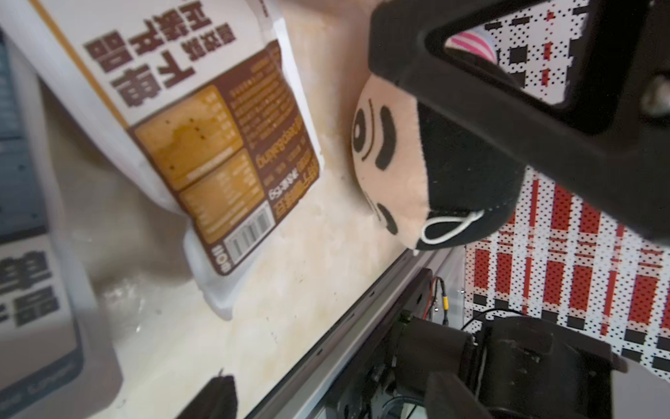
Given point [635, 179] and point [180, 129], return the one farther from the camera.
point [180, 129]
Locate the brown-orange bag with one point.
[181, 84]
